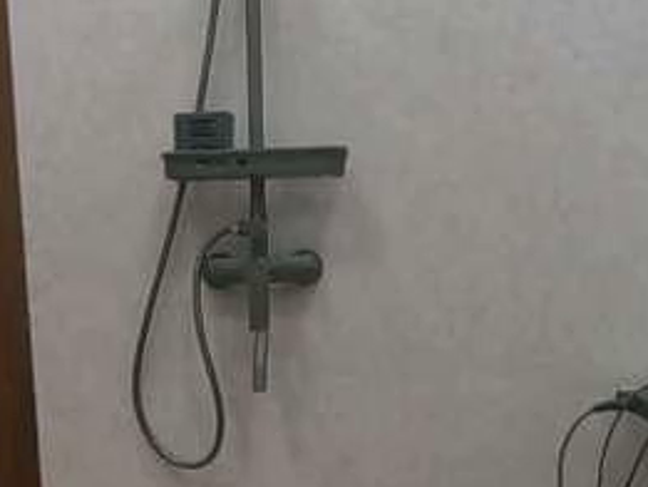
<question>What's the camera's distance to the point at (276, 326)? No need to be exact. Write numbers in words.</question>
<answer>one hundred sixty centimetres</answer>
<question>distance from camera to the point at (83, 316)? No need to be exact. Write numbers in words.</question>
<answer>one hundred sixty centimetres</answer>
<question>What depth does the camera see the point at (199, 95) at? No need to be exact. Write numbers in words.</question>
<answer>one hundred fifty-eight centimetres</answer>
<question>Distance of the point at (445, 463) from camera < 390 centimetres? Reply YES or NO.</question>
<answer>YES</answer>
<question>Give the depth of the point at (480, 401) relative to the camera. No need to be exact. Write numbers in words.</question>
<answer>one hundred sixty centimetres</answer>
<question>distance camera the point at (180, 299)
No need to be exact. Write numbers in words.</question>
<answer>one hundred sixty centimetres</answer>
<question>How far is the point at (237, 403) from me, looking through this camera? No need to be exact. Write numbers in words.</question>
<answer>one hundred sixty centimetres</answer>
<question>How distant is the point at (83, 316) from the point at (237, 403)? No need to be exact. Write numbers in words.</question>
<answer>twenty-nine centimetres</answer>
